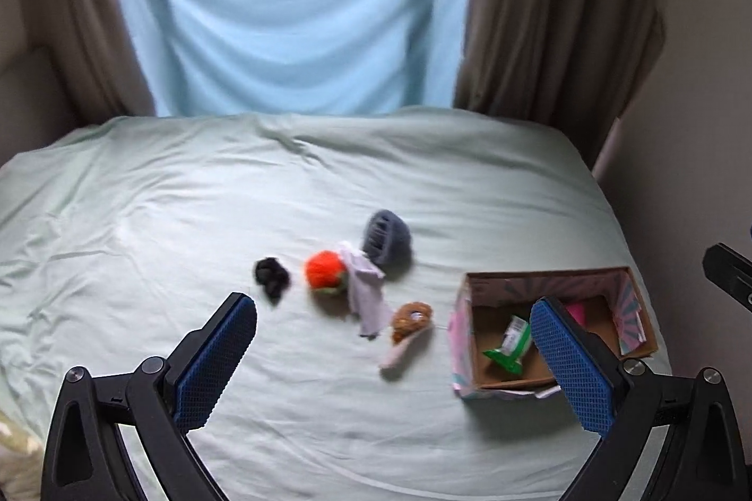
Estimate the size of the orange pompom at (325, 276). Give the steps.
Real span ≈ 6.9 cm
Endpoints: (325, 250), (325, 292)
Apparent span = 292 - 250 = 42 px
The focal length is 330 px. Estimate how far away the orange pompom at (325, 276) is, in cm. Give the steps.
Distance from the camera = focal length · real span / apparent span = 330 · 6.9 / 42 = 54.2 cm
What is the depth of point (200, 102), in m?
1.053
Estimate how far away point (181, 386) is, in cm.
6.1
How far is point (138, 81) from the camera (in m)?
0.863
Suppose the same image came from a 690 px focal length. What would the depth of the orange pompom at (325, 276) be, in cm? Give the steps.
Distance from the camera = focal length · real span / apparent span = 690 · 6.9 / 42 = 113.4 cm
